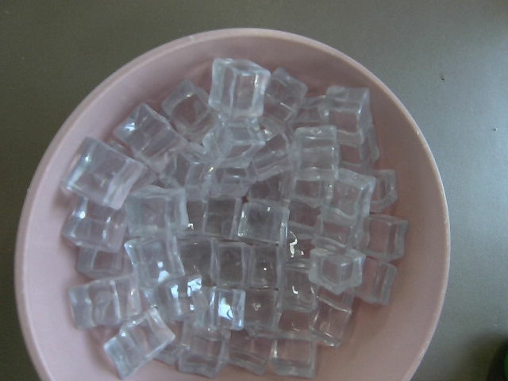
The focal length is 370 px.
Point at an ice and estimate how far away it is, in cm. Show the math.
Position in the image: (103, 175)
Edges: (76, 161), (129, 190)
Size in the image = sqrt((129 - 76)^2 + (190 - 161)^2) = 60 px
Real size ≈ 2.5 cm
Depth = focal length * real size / size in the image = 370 * 2.5 / 60 = 15.4 cm
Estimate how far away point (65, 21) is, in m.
0.223
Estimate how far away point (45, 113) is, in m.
0.219
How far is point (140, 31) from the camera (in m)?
0.238
